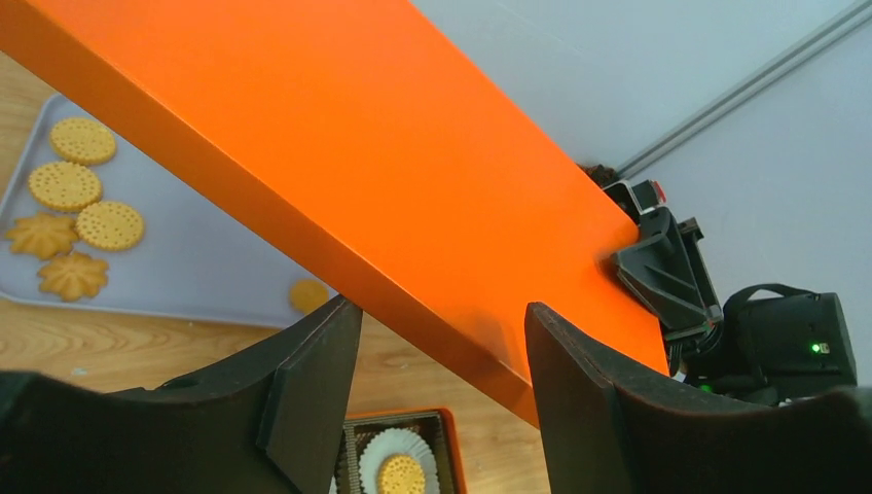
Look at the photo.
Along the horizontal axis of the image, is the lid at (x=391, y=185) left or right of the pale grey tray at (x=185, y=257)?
right
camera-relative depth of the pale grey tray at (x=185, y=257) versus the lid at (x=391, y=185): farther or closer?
farther
